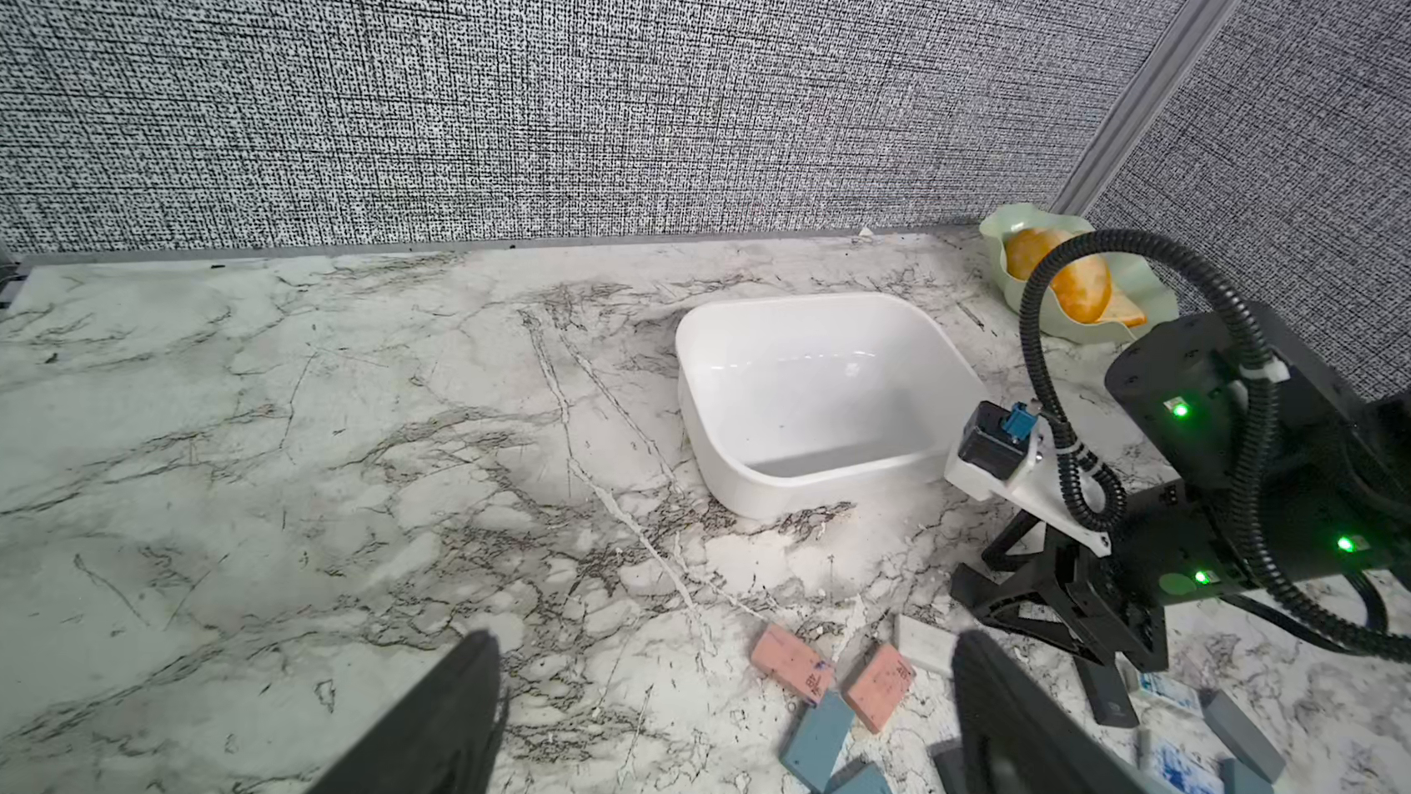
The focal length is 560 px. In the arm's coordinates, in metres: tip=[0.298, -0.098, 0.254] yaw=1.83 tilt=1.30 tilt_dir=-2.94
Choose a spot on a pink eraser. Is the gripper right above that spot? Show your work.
Pink eraser: pixel (884, 681)
Where the gripper would land: below the image
Error right in the image ≈ 0.156 m
Error up in the image ≈ 0.081 m
Image right, in the arm's axes = (cos(yaw), sin(yaw)) = (cos(1.83), sin(1.83)) = (-0.256, 0.967)
Image up, in the arm's axes = (-sin(yaw), cos(yaw)) = (-0.967, -0.256)
Move = error right × image right + error up × image up = 0.156 × (-0.256, 0.967) + 0.081 × (-0.967, -0.256) = (-0.118, 0.130) m
New position = tip + move = (0.298, -0.098) + (-0.118, 0.130) = (0.180, 0.032) m
Length of the move = √((-0.118)² + 0.130²) = 0.176 m
Lined up (within 0.02 m)? 0.176 ≥ 0.02, so no
